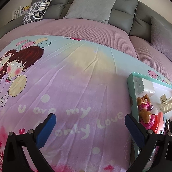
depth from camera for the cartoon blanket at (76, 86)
16.7 centimetres
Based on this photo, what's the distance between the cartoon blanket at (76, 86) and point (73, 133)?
9.2 centimetres
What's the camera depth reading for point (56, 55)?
21.0 centimetres
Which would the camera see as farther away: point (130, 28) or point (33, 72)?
point (130, 28)
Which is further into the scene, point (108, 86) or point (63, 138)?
point (108, 86)
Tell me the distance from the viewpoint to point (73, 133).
11.8 centimetres
